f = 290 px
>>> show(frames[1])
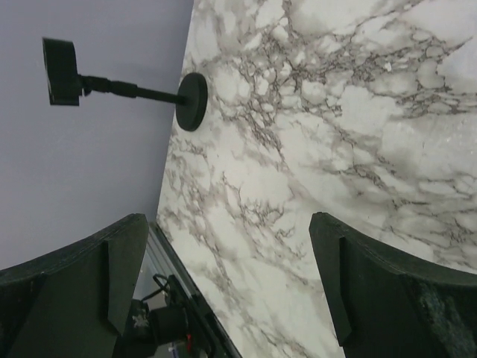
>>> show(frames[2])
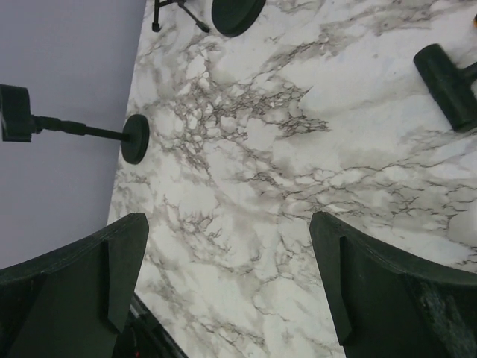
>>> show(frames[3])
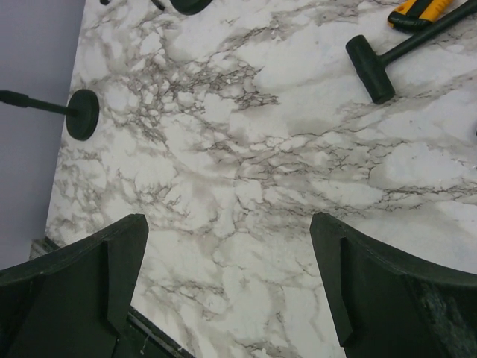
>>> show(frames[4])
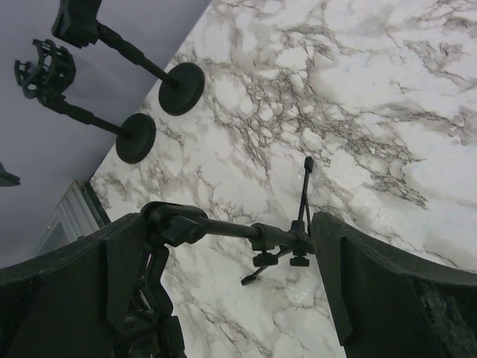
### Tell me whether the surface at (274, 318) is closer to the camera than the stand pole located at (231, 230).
no

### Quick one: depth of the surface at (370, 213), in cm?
35.2

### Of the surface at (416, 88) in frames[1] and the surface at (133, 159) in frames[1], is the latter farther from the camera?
yes

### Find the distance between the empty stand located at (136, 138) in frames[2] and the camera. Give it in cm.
61.2

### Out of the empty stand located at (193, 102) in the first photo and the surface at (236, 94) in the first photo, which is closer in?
surface at (236, 94) in the first photo

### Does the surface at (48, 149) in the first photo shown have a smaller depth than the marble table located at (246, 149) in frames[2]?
no

